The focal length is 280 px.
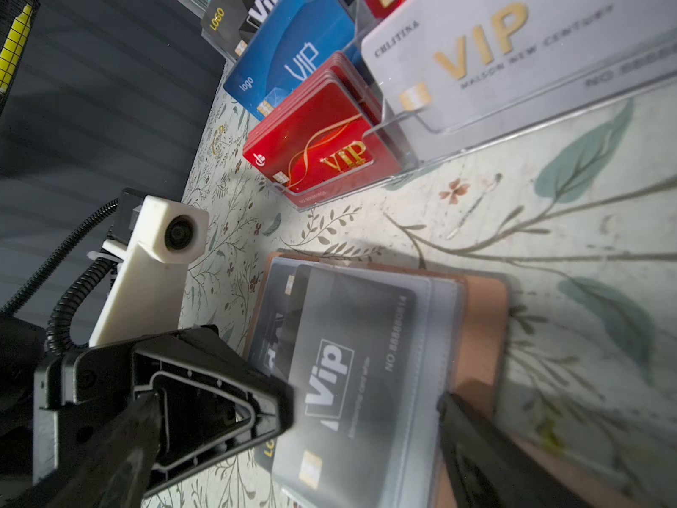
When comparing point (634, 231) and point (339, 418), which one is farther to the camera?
point (339, 418)

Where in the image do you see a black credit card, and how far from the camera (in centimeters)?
[350,365], 12.2 centimeters

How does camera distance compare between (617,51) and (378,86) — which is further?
(378,86)

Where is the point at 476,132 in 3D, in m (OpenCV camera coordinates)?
(0.054, -0.045, 0.121)

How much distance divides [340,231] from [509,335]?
3.87 inches

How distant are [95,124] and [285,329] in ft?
2.012

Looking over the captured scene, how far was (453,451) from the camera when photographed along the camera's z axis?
0.093 m

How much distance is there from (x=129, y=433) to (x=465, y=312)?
0.110 meters

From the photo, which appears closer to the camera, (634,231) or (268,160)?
(634,231)

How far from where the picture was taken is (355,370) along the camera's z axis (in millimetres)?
120

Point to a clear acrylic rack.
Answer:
[416, 131]

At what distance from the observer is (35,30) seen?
0.415 meters

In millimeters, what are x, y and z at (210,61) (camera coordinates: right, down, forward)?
(-291, -409, 604)

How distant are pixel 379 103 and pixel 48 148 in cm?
63.7

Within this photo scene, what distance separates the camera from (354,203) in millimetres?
172

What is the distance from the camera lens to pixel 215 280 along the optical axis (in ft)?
0.986

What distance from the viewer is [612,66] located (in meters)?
0.093

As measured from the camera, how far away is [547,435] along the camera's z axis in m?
0.089

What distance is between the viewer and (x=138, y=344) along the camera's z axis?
13.1 centimetres
